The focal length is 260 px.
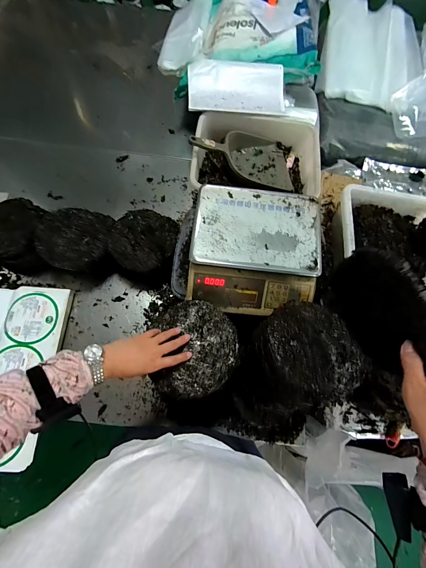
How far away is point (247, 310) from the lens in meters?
0.69

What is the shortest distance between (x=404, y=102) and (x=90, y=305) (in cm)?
144.0

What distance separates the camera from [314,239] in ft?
2.18

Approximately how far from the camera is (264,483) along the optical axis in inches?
11.26

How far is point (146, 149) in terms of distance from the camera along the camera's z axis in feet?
3.76

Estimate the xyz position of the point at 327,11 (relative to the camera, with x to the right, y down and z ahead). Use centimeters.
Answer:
(56.0, -133.6, 127.0)

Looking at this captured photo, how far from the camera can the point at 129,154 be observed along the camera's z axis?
1.09 metres

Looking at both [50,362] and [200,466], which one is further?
[50,362]

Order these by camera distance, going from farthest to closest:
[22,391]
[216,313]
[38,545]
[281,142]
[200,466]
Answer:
[281,142] → [216,313] → [22,391] → [200,466] → [38,545]

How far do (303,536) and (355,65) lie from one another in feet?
5.10

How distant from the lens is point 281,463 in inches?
44.01

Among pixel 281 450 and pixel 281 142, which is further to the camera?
pixel 281 450

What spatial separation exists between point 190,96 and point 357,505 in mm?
1796

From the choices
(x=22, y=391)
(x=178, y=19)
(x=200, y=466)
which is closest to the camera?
(x=200, y=466)

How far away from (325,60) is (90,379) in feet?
4.98

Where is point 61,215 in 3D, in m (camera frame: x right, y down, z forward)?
(-0.481, -0.219, 0.824)

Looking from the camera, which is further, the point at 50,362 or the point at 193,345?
the point at 193,345

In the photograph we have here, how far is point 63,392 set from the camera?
14.87 inches

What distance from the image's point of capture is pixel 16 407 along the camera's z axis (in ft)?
1.11

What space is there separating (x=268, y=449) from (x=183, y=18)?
2106mm

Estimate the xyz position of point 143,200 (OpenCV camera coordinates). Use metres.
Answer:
(-0.273, -0.327, 1.020)

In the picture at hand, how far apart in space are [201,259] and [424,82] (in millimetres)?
1197

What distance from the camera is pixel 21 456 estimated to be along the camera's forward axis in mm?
689
